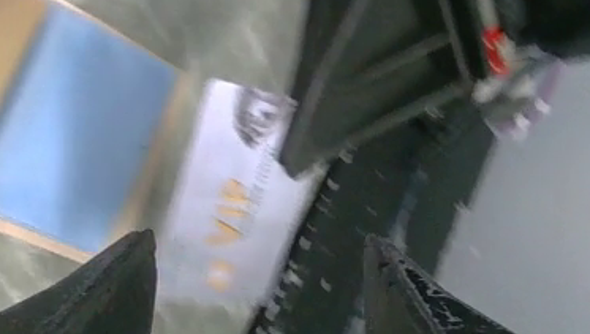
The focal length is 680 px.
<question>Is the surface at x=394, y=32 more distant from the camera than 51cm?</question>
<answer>Nope</answer>
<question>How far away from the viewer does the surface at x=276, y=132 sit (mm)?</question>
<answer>260mm</answer>
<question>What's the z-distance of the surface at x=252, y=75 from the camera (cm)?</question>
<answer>37.5cm</answer>
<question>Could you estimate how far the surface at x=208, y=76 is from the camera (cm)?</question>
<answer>35.5cm</answer>
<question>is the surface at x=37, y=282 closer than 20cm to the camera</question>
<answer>Nope</answer>
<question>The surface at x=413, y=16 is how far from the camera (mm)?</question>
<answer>264mm</answer>
